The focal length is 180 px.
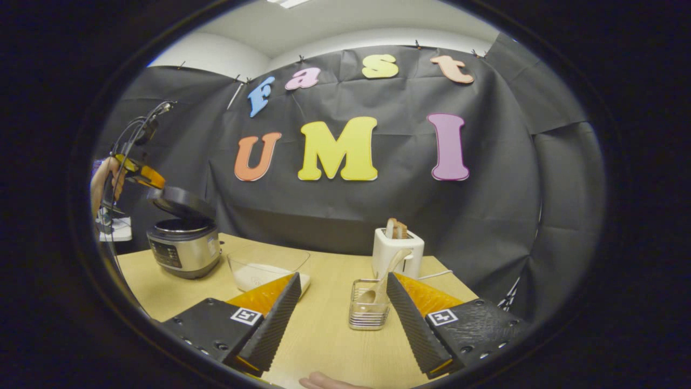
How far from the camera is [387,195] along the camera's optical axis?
2.107 feet

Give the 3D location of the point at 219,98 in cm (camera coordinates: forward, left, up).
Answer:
(86.0, 97.9, 101.9)

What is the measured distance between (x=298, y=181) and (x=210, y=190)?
2.469 feet

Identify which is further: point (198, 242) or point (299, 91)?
point (299, 91)

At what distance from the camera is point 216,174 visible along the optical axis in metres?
0.932

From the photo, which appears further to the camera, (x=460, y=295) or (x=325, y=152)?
(x=325, y=152)

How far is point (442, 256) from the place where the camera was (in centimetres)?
61.9

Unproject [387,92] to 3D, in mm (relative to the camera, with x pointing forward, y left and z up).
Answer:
(636, -214, 630)

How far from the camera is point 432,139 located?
1.811 ft

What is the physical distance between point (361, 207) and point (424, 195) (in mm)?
244

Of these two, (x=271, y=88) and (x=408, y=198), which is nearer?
(x=408, y=198)

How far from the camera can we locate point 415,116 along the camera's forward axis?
588 mm

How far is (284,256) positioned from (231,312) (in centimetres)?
64.3

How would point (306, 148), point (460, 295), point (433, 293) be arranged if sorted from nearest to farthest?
point (433, 293) < point (460, 295) < point (306, 148)

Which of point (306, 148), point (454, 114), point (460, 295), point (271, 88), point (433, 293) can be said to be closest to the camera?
point (433, 293)

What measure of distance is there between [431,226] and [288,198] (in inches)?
24.54

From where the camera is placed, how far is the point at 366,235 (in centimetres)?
69.5

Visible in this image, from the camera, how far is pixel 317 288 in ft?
1.466

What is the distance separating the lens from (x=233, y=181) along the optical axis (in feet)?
2.940

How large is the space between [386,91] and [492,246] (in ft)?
2.927

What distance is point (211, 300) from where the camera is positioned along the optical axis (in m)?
0.069

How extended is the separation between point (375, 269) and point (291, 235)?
1.462 feet

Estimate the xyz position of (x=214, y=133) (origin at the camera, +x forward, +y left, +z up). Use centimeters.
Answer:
(94.3, 95.8, 65.4)
